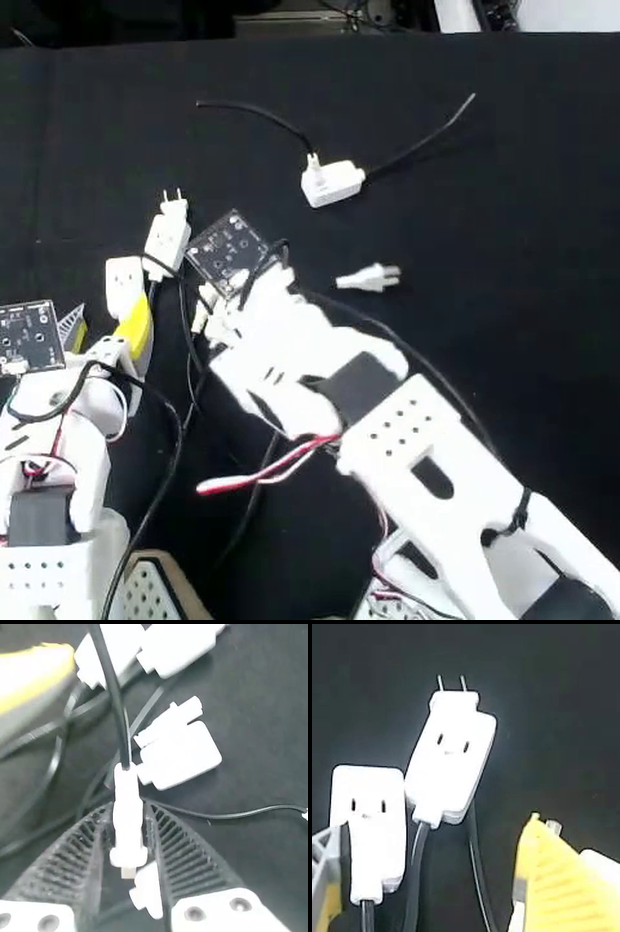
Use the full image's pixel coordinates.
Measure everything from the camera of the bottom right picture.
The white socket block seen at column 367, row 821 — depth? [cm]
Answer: It's about 20.7 cm away.
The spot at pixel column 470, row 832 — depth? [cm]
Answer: It's about 23.7 cm away.
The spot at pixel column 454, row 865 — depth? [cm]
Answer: It's about 22.8 cm away.
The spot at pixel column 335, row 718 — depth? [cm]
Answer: It's about 25.8 cm away.
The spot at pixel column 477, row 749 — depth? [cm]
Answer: It's about 23.6 cm away.
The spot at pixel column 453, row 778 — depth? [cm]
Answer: It's about 22.9 cm away.
